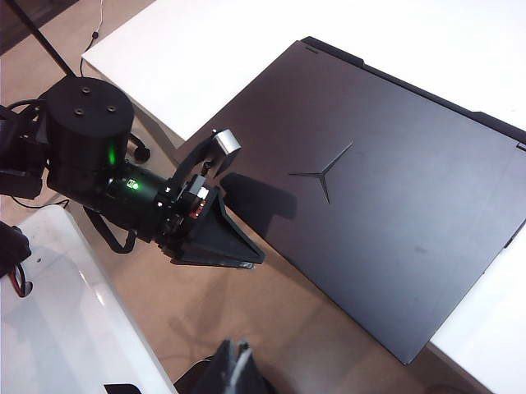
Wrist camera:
How big is the sideways gap from the hand to the lid at pixel column 370, row 222, and which way?

4.2 inches to the right

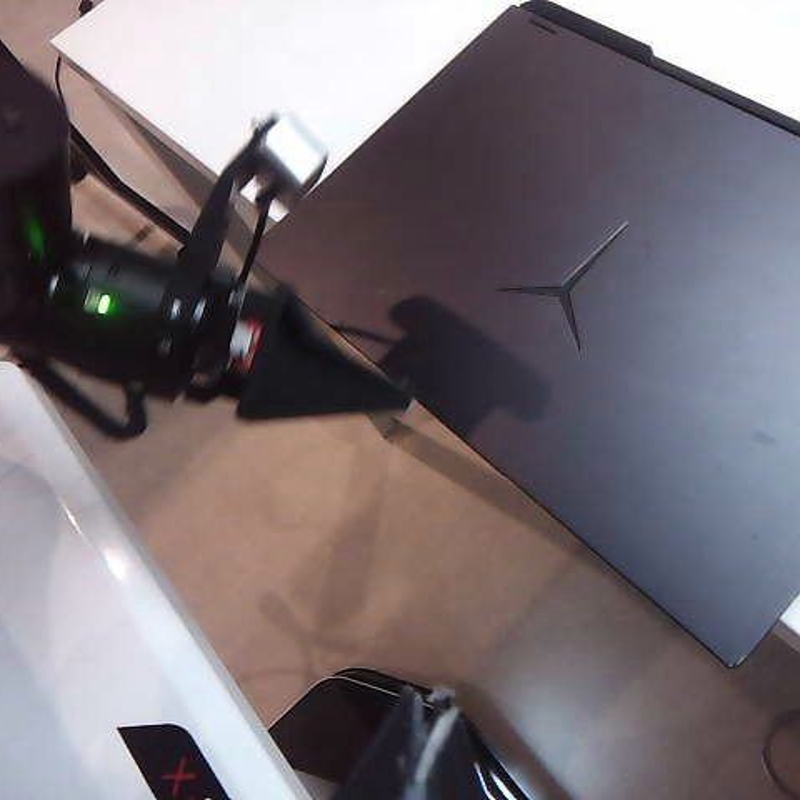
How big is the sideways gap from the hand to the Y-shaped emblem at pixel column 565, row 292, and which way?

1.6 inches to the right

